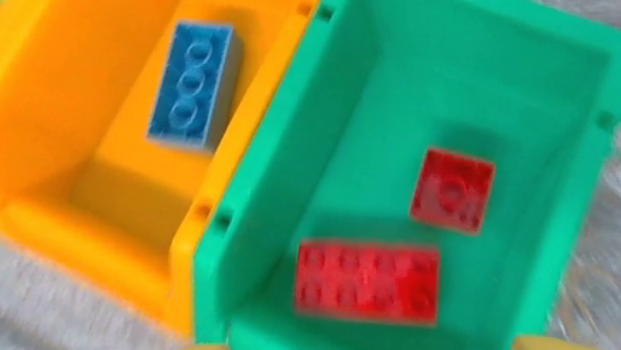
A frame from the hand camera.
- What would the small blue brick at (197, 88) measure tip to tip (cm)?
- 6.6 cm.
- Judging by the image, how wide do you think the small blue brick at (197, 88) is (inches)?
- 1.4 in.
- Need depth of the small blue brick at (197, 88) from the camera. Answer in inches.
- 11.2 in.
